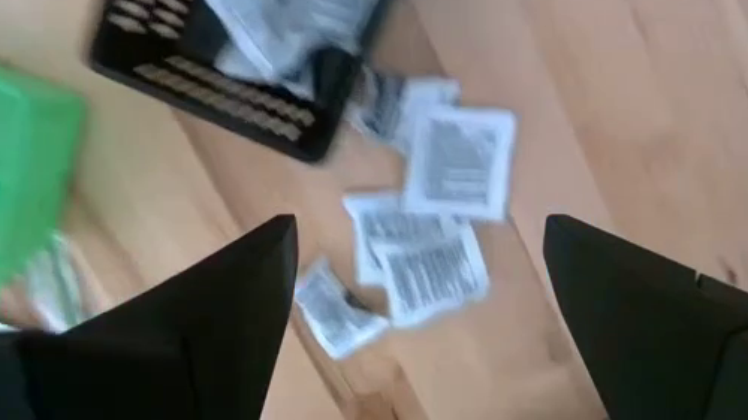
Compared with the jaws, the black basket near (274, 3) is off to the left.
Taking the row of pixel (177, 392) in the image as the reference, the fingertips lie above it.
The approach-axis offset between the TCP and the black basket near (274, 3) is 13.4 centimeters.
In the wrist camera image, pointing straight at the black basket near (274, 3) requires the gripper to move up.
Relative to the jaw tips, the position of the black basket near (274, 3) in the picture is higher.
